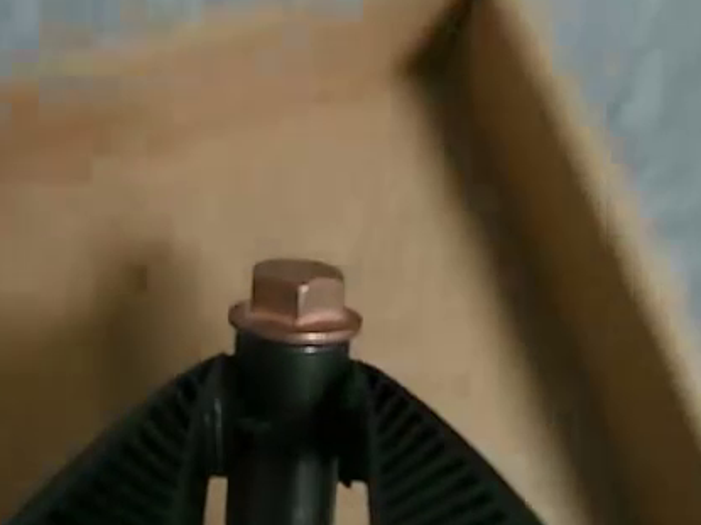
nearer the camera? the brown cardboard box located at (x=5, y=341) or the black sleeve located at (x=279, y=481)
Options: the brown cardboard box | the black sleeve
the black sleeve
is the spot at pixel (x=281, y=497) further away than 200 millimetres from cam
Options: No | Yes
No
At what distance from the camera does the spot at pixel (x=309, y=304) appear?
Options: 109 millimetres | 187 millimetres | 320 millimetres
109 millimetres
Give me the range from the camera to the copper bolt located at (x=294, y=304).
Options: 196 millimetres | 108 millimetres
108 millimetres
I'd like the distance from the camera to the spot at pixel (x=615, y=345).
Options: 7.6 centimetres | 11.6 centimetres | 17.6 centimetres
17.6 centimetres
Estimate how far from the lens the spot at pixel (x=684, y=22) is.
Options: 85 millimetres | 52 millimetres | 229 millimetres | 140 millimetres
229 millimetres
